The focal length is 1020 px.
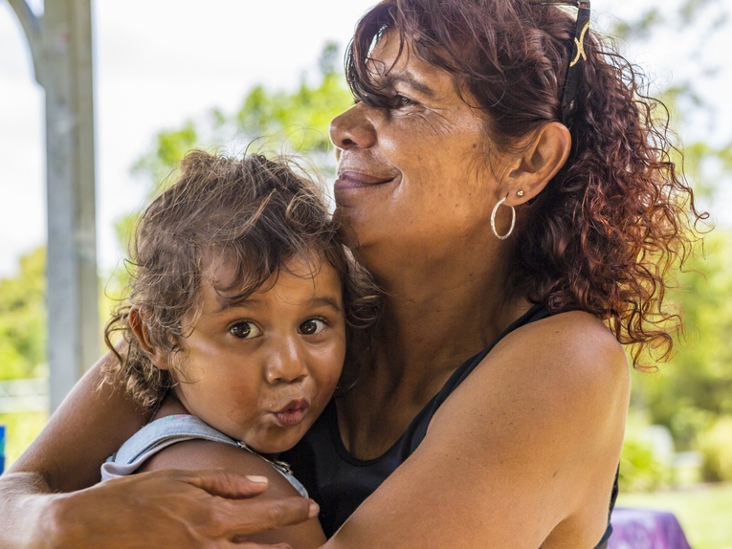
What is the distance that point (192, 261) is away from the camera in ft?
4.21

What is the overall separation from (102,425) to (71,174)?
2.32 meters

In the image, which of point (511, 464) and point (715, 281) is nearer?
point (511, 464)

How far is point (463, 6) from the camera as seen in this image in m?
1.40

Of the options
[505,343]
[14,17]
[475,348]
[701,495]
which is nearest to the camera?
[505,343]

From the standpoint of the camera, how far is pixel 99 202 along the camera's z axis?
11.9ft

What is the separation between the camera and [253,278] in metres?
1.23

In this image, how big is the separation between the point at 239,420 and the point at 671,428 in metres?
17.9

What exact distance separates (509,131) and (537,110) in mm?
47

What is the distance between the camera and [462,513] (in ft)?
3.38

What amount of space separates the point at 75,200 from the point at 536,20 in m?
2.49

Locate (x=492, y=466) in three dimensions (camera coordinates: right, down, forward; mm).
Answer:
(132, 201, 1064)

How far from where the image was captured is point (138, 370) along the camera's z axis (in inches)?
56.9

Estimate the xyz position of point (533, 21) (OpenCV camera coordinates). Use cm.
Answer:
(23, -35, 143)

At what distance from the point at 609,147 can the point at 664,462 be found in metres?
11.8

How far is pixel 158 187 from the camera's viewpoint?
1.50 metres

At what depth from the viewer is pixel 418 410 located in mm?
1401

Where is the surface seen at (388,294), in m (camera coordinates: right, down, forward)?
(0.03, 0.03, 1.51)

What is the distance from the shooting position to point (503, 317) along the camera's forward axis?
1.46 meters

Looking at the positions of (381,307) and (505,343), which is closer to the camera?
(505,343)

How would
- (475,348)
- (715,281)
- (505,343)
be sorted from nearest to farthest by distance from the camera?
(505,343) → (475,348) → (715,281)

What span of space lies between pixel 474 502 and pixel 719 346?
57.6 ft

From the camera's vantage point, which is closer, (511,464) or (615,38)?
(511,464)
